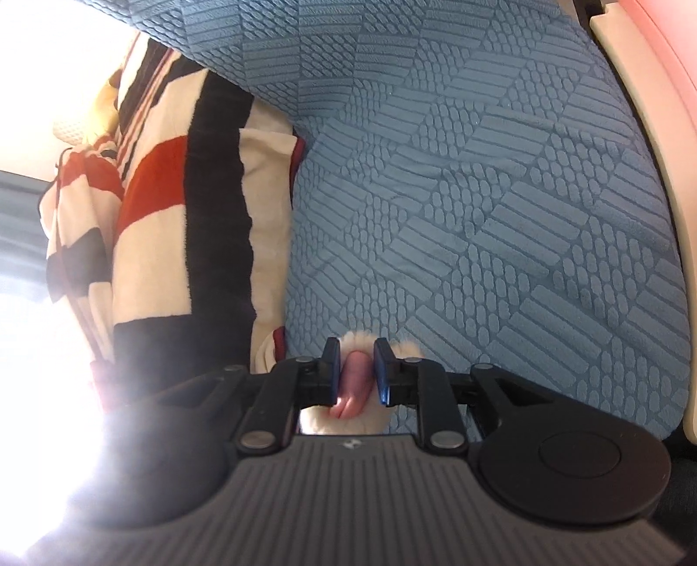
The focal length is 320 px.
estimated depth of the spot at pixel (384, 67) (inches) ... 11.5
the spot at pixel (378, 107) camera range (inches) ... 12.0
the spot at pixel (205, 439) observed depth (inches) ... 2.2
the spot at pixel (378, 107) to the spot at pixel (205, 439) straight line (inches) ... 13.1
